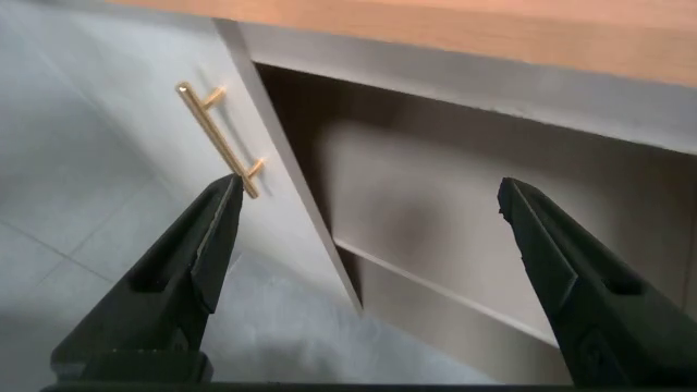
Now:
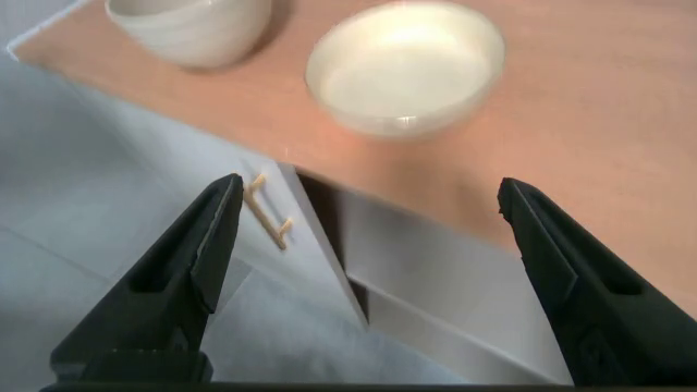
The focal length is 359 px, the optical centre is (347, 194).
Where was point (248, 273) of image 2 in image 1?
[236, 259]
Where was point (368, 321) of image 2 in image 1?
[362, 304]
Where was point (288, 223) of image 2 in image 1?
[259, 165]
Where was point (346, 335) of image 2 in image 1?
[339, 325]
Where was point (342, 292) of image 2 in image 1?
[330, 262]
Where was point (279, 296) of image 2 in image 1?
[267, 284]
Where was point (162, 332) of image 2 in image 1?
on the gripper
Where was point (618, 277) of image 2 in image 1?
on the gripper
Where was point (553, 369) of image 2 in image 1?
hidden
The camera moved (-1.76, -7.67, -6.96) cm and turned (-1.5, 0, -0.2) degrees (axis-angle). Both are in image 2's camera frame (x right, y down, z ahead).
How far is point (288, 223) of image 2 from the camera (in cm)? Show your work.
Same point in image 1: (259, 165)
Lens distortion: small
Without the rotation = (259, 165) rotated by (1.5, 0, 0.2) degrees = (259, 155)
Disparity in y = 155 − 223 = -68 px
Pixels from centre = 155 − 194 = -39 px
Depth = (focal length × move down − pixels from centre × move ahead) ÷ disparity = (359 × (-7.67) − (-39) × (-6.96)) ÷ (-68) = (-2753.53 − 271.44) ÷ (-68) = -3024.97 ÷ (-68) = 44.5 cm
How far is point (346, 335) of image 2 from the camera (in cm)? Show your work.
Same point in image 1: (339, 325)
Lens distortion: small
Without the rotation = (339, 325) rotated by (1.5, 0, 0.2) degrees = (339, 314)
Disparity in y = 314 − 335 = -21 px
Pixels from centre = 314 − 194 = 120 px
Depth = (focal length × move down − pixels from centre × move ahead) ÷ disparity = (359 × (-7.67) − 120 × (-6.96)) ÷ (-21) = (-2753.53 − (-835.2)) ÷ (-21) = -1918.33 ÷ (-21) = 91.3 cm
